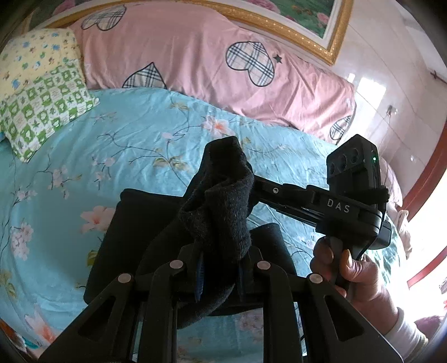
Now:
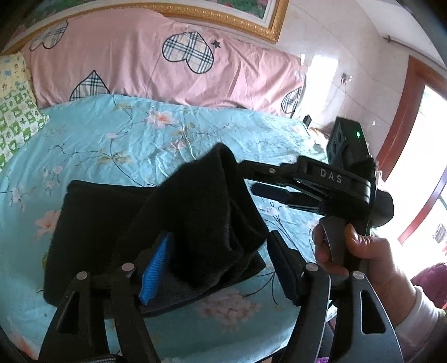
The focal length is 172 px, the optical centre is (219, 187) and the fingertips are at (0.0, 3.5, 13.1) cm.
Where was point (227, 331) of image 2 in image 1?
[256, 343]
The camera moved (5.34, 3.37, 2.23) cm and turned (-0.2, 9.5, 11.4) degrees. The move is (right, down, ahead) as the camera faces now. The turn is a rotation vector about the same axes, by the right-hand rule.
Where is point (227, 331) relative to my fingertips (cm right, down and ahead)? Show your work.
Match in image 1: (256, 343)
Lens distortion: too large to triangulate
Depth by eye: about 13.5 cm
Right of the camera: about 0.8 cm
Down from the camera: about 15.3 cm
Offset = (right, down, depth) - fingertips = (0.8, 15.3, 13.5) - (0.0, 3.5, 13.1) = (0.8, 11.8, 0.4) cm
Between the fingers? no
